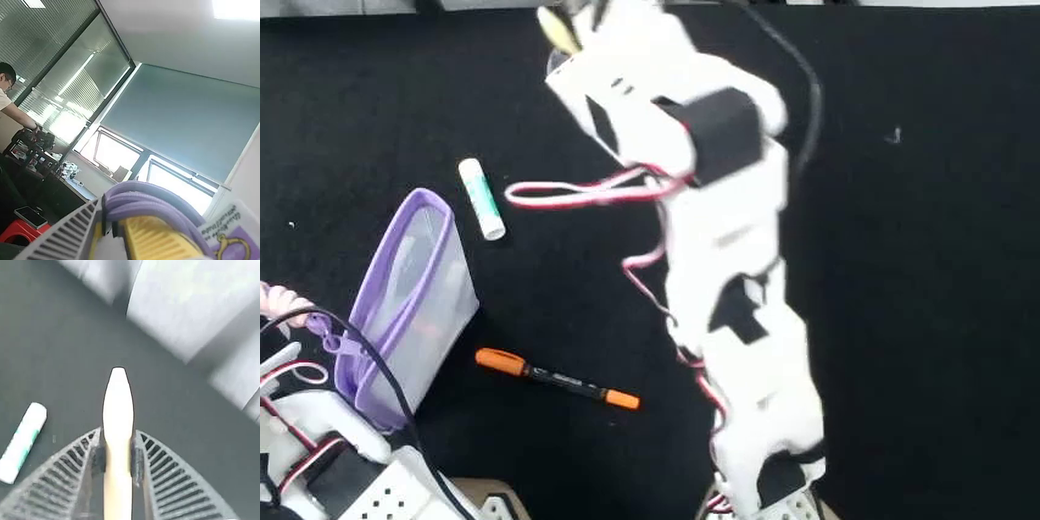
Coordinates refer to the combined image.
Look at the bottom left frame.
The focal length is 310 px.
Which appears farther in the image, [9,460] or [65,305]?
[65,305]

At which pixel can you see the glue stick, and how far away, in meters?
[21,442], 0.344 meters

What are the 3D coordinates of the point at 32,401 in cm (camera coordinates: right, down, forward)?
(-12.0, 1.4, 38.1)

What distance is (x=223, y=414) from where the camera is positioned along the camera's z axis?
43.6 centimetres

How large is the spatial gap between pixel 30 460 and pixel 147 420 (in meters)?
0.15

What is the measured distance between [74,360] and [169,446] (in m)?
0.17

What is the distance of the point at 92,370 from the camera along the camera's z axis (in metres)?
0.42

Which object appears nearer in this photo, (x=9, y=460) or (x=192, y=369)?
(x=9, y=460)

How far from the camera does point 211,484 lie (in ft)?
1.25

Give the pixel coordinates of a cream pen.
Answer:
(117,431)

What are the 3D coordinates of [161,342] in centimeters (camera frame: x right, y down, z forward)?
(4.8, -7.3, 47.0)

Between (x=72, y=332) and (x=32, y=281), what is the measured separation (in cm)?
10.9

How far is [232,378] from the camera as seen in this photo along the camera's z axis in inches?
18.59

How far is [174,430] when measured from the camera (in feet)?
1.33

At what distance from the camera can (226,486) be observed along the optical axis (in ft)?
1.26

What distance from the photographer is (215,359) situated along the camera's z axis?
0.47 m

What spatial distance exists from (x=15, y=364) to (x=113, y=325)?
154mm

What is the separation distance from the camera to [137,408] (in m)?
0.41
